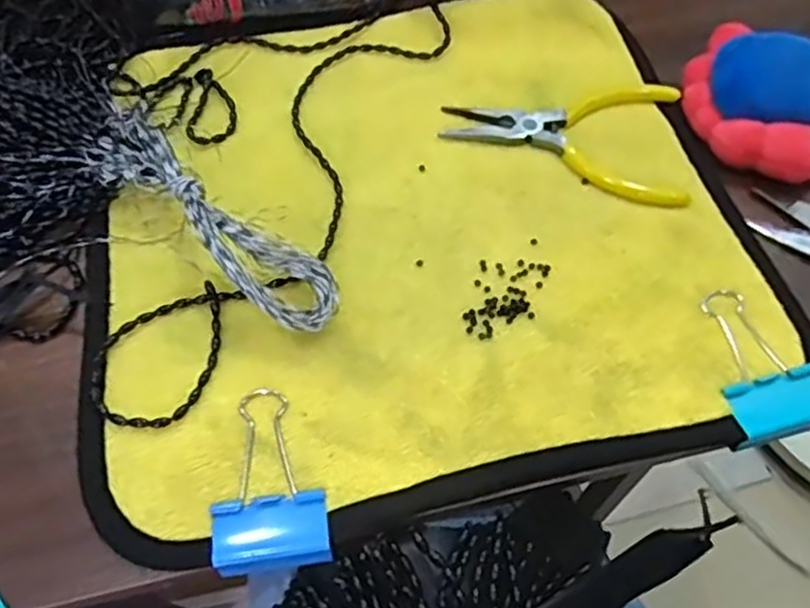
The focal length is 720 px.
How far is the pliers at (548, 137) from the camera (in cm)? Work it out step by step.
Opposite edges: (441, 107), (688, 203)
Physical span across the line of sight ≈ 12.9 cm
Apparent span = √((688 - 441)² + (203 - 107)²) = 265 px
Depth = focal length · physical span / apparent span = 720 · 12.9 / 265 = 35.0 cm
